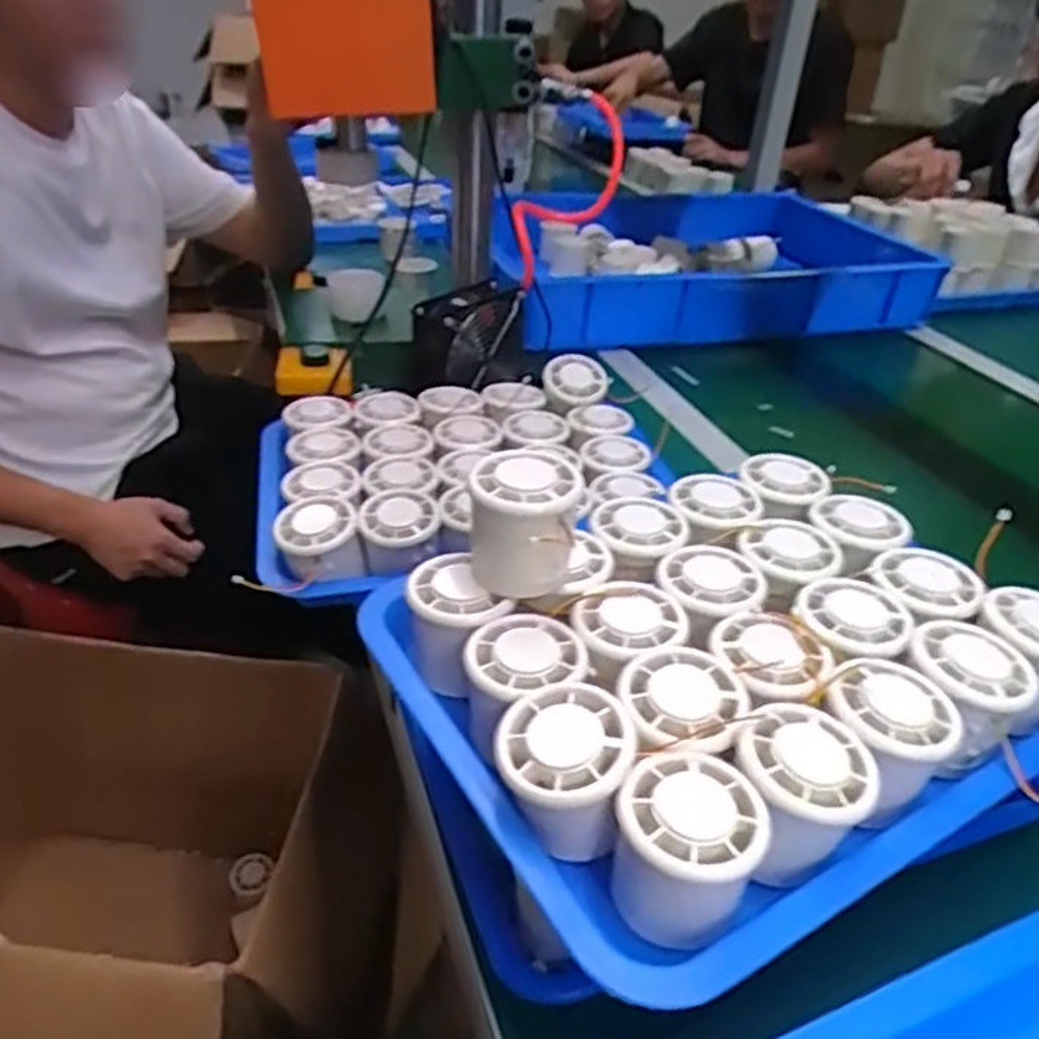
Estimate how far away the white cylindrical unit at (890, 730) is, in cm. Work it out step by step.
Edge pixels: (851, 660), (898, 814)
Actual span ≈ 7.3 cm
Apparent span = √((898 - 851)² + (814 - 660)²) = 161 px
Focal length ≈ 840 px
Depth = focal length · actual span / apparent span = 840 · 7.3 / 161 = 38.1 cm
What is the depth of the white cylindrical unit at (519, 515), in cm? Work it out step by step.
Edge pixels: (524, 448), (524, 600)
Actual span ≈ 7.7 cm
Apparent span = 600 - 448 = 152 px
Depth = focal length · actual span / apparent span = 840 · 7.7 / 152 = 42.6 cm
